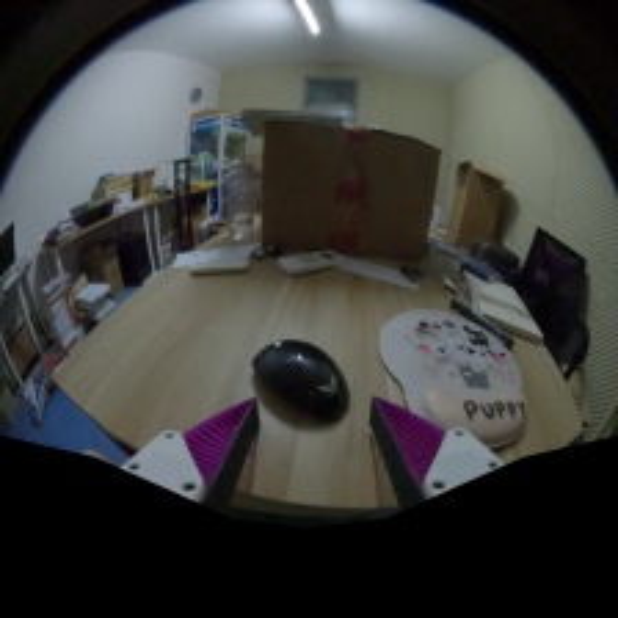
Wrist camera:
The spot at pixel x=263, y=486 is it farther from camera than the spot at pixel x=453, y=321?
no
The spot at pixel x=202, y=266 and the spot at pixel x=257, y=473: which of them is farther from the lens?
Of the pair the spot at pixel x=202, y=266 and the spot at pixel x=257, y=473, the one farther out is the spot at pixel x=202, y=266.
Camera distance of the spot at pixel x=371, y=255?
By my estimate, the spot at pixel x=371, y=255 is 577 mm from the camera.
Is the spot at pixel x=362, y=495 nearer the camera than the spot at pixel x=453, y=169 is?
yes
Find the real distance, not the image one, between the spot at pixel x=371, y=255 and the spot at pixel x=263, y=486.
As the crow flies, the spot at pixel x=371, y=255 to the spot at pixel x=263, y=486 is 544 mm.
